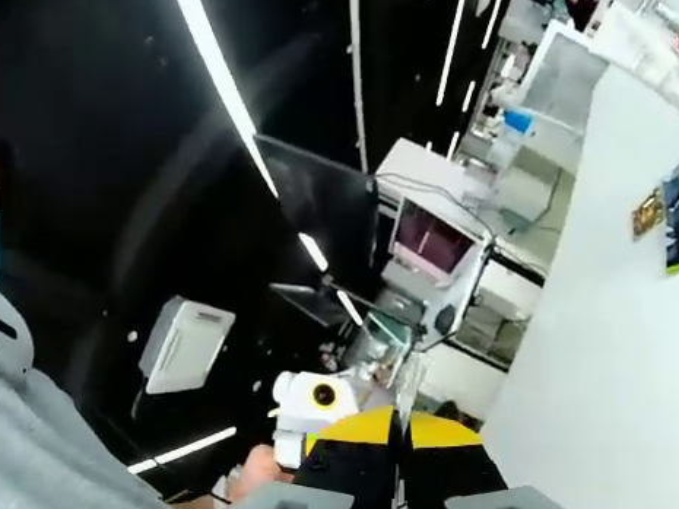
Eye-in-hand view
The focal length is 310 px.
**what is distance of the small packet at [646, 213] to the camera
[meters]**
0.24 m

**Estimate the distance from the camera to the spot at [517, 47]. [meters]**
4.27 m

**In terms of depth, which comes first from the camera: the spot at [435, 428] or the spot at [406, 121]?**
The spot at [435, 428]

**depth of the spot at [635, 131]
[meters]**
0.32 m

**Need to know if the spot at [228, 232] is further from the camera than the spot at [376, 89]. Answer yes or no.**
No

**Is the gap between the camera and the spot at [338, 241] smaller than 2 m? Answer yes or no.**
Yes

**What's the distance between the spot at [406, 121] and the small packet at [646, 213] (meters)?**
4.92 m

